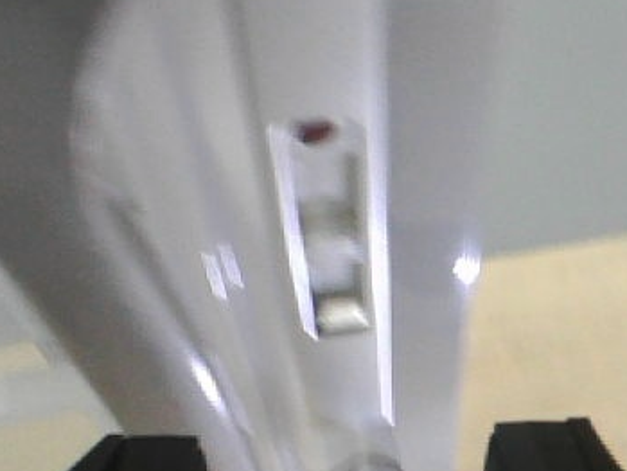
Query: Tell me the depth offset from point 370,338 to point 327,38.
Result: -0.049m.
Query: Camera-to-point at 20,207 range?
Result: 0.107m.
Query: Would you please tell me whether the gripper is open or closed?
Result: It is open.
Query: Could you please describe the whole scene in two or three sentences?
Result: The photo is a blurry close-up of a shiny, pale silver-grey upright structure with a narrow rectangular recess and a small dark red spot at the top of it. Behind it are a plain grey area and a pale yellowish area. Two dark shapes, likely the gripper's fingertips, show at the bottom edge.
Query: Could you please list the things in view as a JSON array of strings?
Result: ["shiny pale silver-grey upright structure", "narrow rectangular recess", "small dark red spot", "plain grey area", "pale yellowish area", "two dark gripper fingertips"]
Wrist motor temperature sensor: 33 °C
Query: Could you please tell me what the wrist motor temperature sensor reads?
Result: 33 °C
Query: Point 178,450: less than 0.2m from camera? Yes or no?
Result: Yes.
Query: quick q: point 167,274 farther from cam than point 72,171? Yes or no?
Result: Yes.
